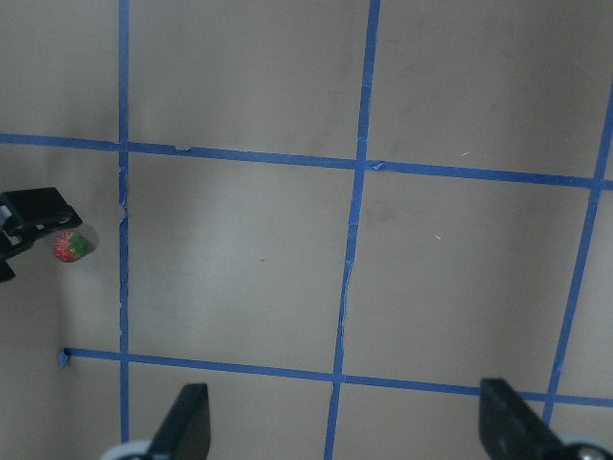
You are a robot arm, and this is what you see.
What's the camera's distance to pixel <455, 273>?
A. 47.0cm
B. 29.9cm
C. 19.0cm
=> A
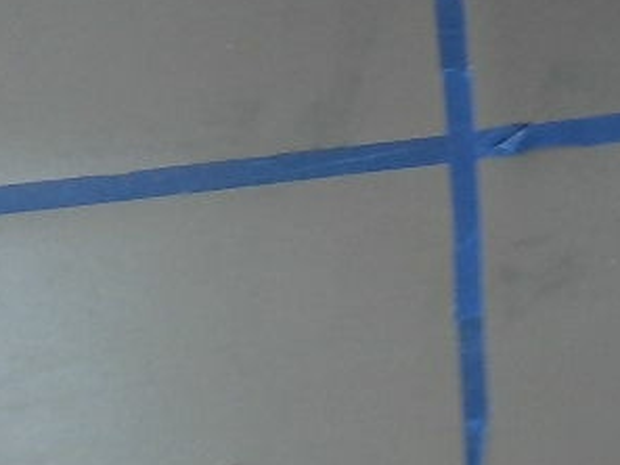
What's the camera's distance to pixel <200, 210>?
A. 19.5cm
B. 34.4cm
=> B
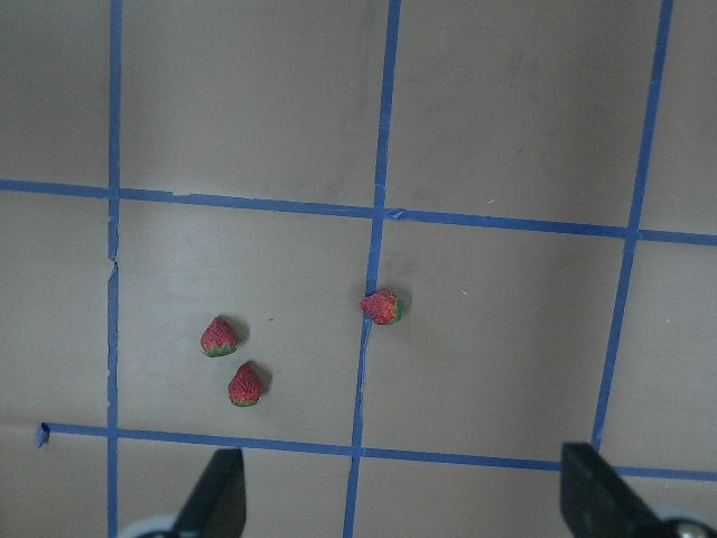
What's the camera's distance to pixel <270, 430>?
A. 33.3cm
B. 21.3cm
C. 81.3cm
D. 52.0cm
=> D
